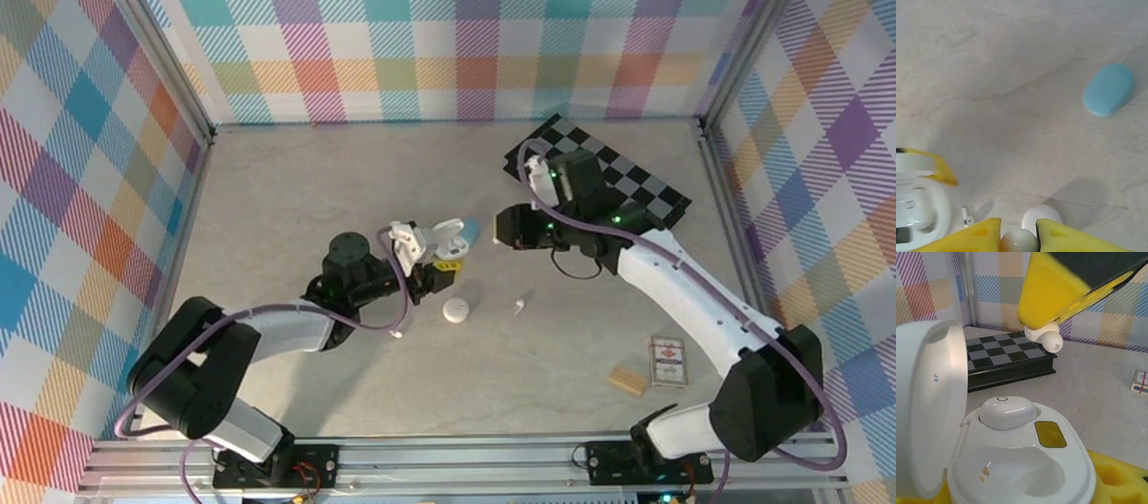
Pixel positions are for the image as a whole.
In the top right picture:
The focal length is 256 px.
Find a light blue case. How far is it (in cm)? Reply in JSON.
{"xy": [1108, 89], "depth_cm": 27.1}
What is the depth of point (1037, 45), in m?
0.363
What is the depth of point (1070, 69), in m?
0.328
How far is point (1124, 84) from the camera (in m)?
0.263
